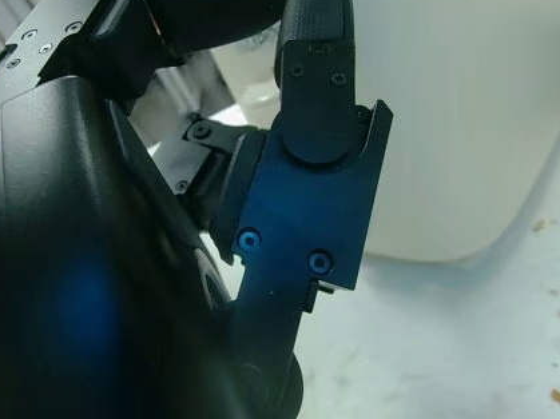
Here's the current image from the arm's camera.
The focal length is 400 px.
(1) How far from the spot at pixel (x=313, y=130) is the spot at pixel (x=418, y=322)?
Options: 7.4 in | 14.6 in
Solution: 7.4 in
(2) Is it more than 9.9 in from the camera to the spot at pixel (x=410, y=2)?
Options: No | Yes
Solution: No
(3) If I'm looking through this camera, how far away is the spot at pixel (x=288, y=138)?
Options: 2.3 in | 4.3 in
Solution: 2.3 in
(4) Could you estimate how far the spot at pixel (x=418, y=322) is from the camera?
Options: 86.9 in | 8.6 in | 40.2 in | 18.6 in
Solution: 8.6 in
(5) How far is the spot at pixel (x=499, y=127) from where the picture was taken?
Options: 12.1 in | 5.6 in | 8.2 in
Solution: 8.2 in
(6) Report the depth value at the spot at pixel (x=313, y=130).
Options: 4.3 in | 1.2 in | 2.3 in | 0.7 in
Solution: 2.3 in
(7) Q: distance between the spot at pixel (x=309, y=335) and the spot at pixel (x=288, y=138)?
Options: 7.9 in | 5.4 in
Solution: 7.9 in
